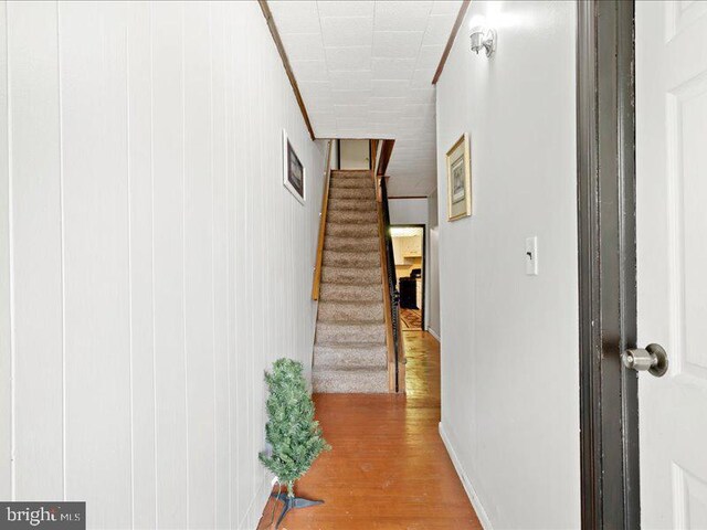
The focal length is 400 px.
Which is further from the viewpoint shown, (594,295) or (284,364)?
(284,364)

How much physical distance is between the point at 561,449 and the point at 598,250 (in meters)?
0.61

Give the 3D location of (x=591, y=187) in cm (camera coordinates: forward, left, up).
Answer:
(101, -61, 20)

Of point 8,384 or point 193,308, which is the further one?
point 193,308

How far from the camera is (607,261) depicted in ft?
3.29

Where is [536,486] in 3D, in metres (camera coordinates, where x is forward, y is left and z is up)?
(1.32, -0.61, -0.74)

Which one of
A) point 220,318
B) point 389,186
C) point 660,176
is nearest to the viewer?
point 660,176

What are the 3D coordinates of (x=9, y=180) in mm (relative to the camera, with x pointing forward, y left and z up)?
(574, 497, 122)

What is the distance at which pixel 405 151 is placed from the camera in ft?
14.9

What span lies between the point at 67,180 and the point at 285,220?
77.8 inches

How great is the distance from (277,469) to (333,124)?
2928 mm

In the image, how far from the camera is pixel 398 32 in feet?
7.33

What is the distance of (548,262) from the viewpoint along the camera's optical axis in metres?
1.25

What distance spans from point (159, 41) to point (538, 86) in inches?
44.6

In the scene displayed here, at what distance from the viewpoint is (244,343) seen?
1681 millimetres

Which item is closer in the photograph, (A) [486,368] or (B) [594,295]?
(B) [594,295]

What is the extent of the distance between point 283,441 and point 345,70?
2.29m

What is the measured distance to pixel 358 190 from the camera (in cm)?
616

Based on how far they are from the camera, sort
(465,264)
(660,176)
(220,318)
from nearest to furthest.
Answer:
(660,176)
(220,318)
(465,264)

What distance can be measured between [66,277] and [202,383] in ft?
2.23

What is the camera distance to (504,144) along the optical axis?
5.17 feet

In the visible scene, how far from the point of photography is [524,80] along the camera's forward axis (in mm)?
1396

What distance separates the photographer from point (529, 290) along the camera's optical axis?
1.37 metres
